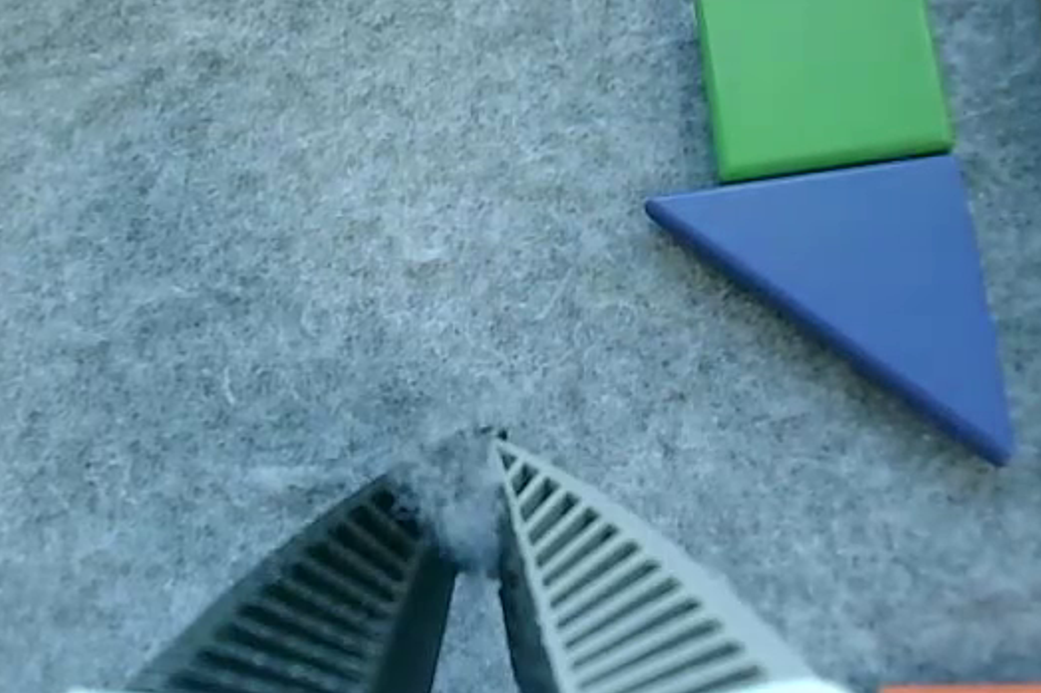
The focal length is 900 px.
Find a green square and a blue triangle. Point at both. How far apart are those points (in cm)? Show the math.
Green square: at (821, 58), depth ≈ 14.0 cm
Blue triangle: at (865, 251), depth ≈ 13.3 cm
Offset across the image ≈ 3.1 cm
Depth offset = 14.0 - 13.3 = 0.7 cm
Distance = √(offset across the image² + depth offset²) = √(3.1² + 0.7²) = 3.2 cm
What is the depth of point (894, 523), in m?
0.13
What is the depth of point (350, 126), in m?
0.17
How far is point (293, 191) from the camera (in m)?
0.17
